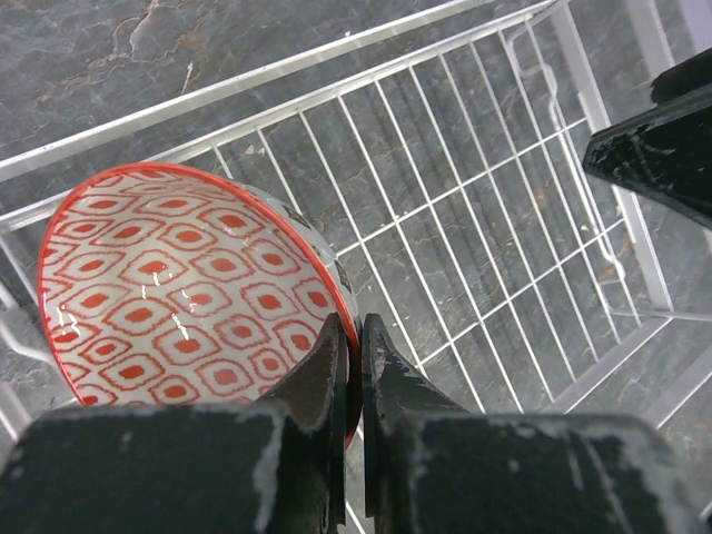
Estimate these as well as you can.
the spot at pixel (x=184, y=363) depth estimate (inches) ... 7
camera-to-spot at pixel (x=468, y=79) distance (inches) ... 13
larger camera distance the spot at pixel (x=7, y=374) or the spot at pixel (x=310, y=344) ... spot at pixel (x=7, y=374)
point-to-point distance the spot at pixel (x=18, y=121)–the spot at pixel (x=310, y=344) (inches) ... 8
the spot at pixel (x=225, y=107) depth value (inches) ... 11
the spot at pixel (x=18, y=121) distance from viewpoint (inches) ... 9
